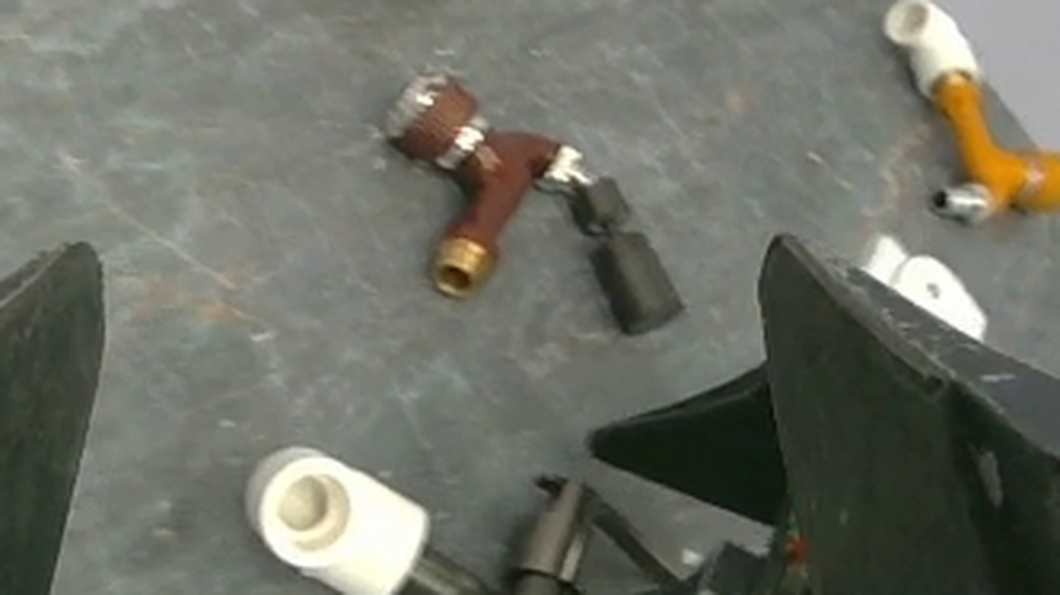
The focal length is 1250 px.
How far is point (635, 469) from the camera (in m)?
0.473
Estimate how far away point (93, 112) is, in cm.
50.3
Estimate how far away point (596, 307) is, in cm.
56.6
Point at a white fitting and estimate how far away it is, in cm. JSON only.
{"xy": [348, 529], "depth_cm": 39.8}
